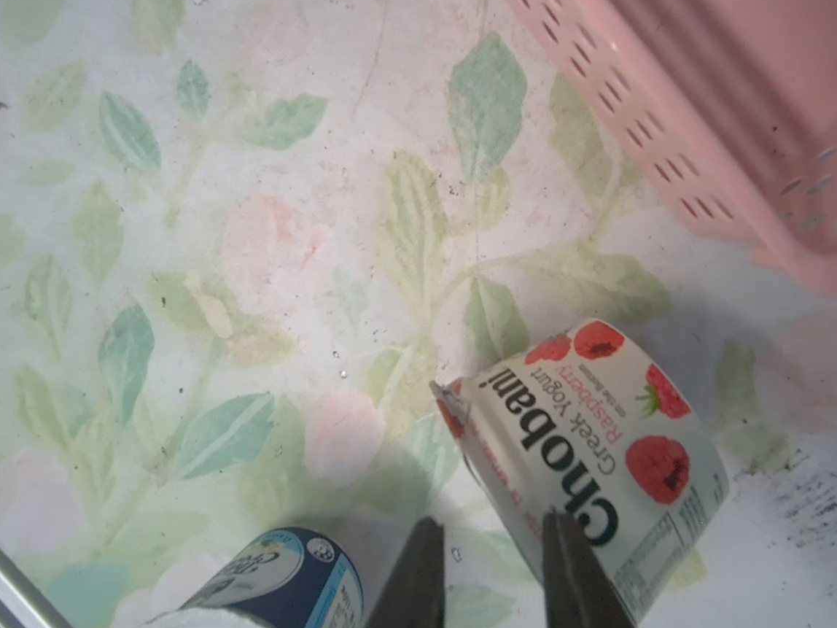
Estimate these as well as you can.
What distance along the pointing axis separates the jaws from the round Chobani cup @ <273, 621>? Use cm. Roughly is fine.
2 cm.
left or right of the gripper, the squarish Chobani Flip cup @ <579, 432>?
That's right.
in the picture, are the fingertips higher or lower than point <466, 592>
In the picture, the fingertips appear higher than point <466, 592>.
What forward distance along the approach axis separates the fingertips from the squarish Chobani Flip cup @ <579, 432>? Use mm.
28 mm more.
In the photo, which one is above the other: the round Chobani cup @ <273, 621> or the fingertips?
The fingertips appear above the round Chobani cup @ <273, 621> in the photo.
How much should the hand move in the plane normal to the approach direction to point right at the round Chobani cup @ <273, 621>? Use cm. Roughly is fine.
You'd move 6 cm left and 7 cm down.
